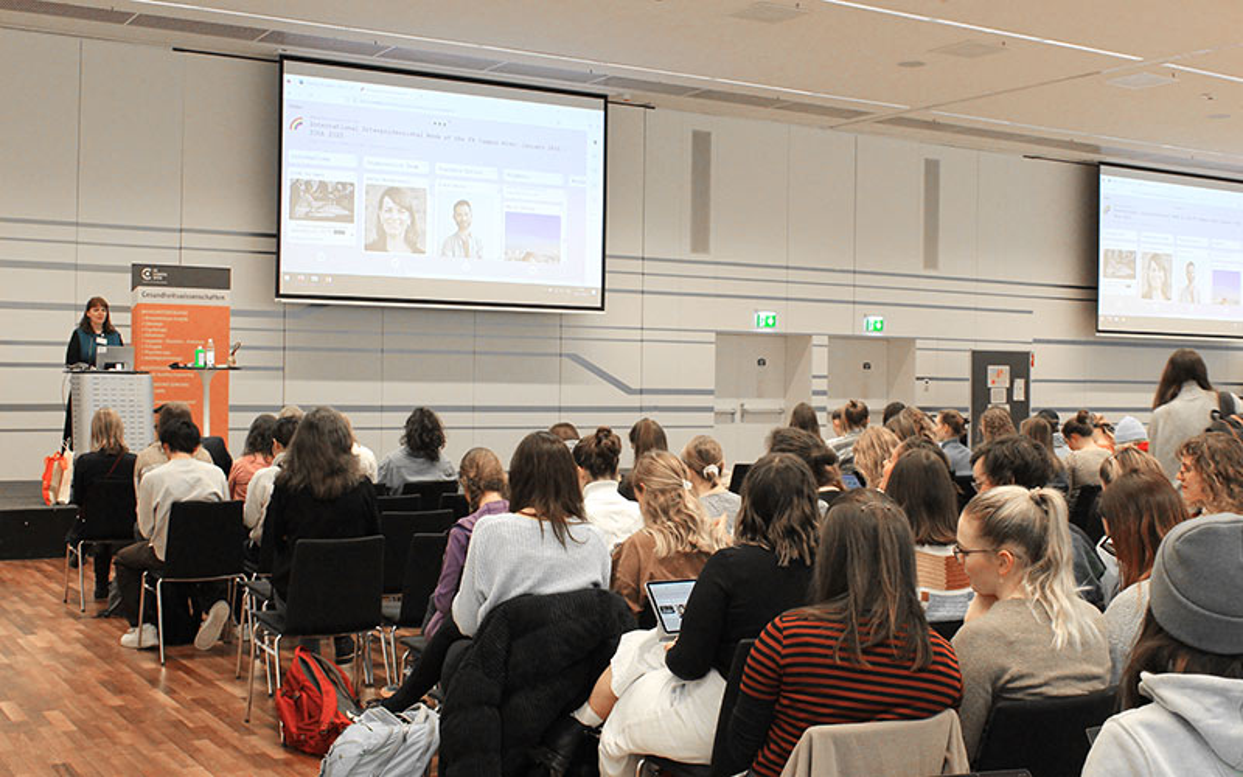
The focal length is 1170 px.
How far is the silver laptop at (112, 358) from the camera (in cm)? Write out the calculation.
Opposite edges: (95, 358), (134, 358)
True size ≈ 30.8 cm
Apparent size = 134 - 95 = 39 px
Distance = focal length * true size / apparent size = 1170 * 30.8 / 39 = 924.0 cm
